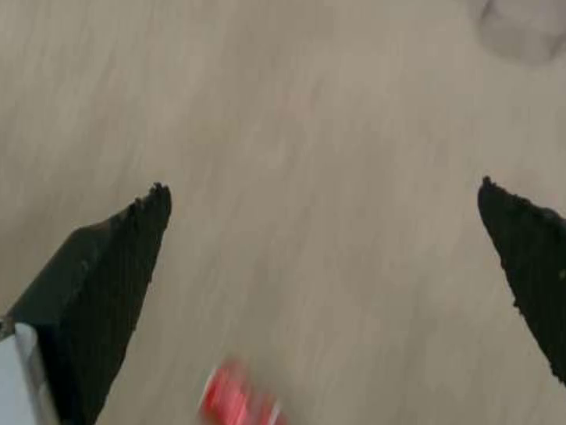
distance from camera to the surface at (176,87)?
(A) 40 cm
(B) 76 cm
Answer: (B) 76 cm
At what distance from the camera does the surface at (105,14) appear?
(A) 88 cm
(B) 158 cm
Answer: (A) 88 cm
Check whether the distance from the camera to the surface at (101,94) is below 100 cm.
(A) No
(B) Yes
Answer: (B) Yes
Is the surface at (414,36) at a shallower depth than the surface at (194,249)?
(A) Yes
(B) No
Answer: (B) No
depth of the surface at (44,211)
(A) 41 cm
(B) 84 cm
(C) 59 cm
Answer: (C) 59 cm
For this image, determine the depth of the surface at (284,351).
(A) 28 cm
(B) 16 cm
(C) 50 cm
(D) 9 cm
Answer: (C) 50 cm
